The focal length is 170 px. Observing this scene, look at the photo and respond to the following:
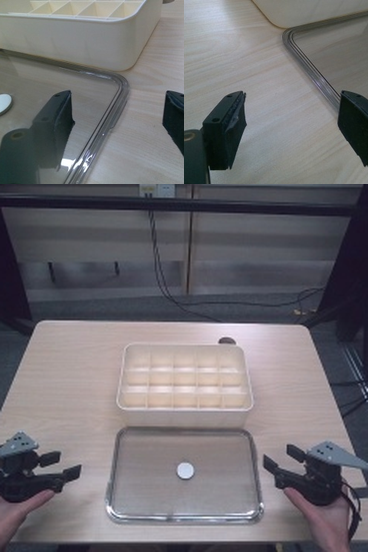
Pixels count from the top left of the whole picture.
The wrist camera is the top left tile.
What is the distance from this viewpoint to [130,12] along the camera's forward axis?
0.283 m

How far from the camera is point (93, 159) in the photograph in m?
0.153

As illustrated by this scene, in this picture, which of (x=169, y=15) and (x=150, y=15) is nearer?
(x=150, y=15)

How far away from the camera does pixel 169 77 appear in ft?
0.673

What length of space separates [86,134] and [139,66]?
12.3 centimetres

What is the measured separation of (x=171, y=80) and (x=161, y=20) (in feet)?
0.557

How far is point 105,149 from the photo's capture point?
15.8 centimetres

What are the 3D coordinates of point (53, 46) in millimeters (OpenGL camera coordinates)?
(-57, 68, -253)

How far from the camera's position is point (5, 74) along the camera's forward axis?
0.282 meters

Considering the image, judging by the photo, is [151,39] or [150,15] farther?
[151,39]

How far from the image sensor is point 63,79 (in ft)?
0.797

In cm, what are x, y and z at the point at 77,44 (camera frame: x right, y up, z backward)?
(-2.0, 6.3, -22.5)

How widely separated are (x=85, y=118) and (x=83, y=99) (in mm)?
30

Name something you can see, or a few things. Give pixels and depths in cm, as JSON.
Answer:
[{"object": "box", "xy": [87, 42], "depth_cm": 21.3}]

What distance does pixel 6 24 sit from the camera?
270 millimetres

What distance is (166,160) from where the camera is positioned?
139mm

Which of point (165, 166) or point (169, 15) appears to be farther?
point (169, 15)

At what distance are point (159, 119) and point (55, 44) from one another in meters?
0.175
